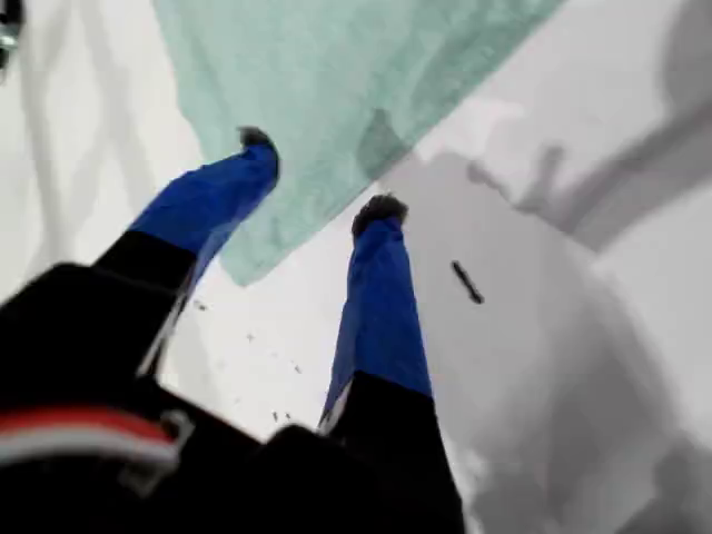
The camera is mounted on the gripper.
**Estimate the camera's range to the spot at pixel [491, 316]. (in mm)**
About 175 mm

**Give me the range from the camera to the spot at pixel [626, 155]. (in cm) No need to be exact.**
About 14 cm

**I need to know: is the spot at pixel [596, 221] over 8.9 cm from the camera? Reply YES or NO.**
YES

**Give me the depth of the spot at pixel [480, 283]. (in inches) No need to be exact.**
About 7 in

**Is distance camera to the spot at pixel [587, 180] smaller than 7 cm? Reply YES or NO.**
NO

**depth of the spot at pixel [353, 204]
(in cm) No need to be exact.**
About 19 cm

